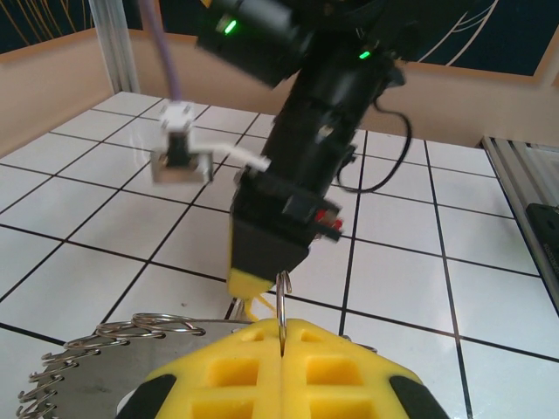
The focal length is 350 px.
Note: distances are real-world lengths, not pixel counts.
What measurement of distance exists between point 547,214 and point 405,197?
0.574 feet

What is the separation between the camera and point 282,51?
8.31 inches

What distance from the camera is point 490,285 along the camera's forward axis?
1.150 feet

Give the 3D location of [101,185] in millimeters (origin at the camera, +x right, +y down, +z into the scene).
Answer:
(-230, -34, 449)

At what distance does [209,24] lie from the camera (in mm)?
202

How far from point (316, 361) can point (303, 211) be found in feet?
0.475

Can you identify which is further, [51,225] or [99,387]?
[51,225]

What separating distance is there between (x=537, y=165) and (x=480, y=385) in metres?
0.431

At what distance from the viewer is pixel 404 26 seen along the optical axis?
0.190 metres

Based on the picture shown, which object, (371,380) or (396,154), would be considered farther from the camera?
(396,154)

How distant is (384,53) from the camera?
0.715ft

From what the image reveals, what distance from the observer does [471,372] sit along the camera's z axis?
27.8 cm

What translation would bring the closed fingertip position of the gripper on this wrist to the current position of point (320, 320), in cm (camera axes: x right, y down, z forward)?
(3.6, 6.4, 21.5)

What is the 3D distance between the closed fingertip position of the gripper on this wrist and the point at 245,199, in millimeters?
147

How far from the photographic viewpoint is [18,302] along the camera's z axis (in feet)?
1.007

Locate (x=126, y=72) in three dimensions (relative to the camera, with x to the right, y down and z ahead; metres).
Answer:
(-0.319, -0.291, 0.721)

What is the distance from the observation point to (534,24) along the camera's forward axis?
20.23 inches

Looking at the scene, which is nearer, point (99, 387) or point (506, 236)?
point (99, 387)

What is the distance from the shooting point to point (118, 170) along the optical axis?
18.80 inches

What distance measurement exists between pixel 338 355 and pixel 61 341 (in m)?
0.292

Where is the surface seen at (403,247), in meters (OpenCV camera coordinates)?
(0.142, 0.041, 0.388)

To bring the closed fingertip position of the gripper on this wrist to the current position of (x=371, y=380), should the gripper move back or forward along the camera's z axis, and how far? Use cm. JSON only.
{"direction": "back", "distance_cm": 3.1}

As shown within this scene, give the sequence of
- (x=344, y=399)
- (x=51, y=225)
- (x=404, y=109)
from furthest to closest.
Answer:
(x=404, y=109) → (x=51, y=225) → (x=344, y=399)

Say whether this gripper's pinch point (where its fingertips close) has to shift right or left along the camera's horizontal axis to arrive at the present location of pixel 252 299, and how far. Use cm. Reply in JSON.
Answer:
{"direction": "left", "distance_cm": 2.4}

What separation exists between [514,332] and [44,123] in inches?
28.32

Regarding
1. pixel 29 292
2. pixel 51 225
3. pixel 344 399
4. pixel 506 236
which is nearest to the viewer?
pixel 344 399
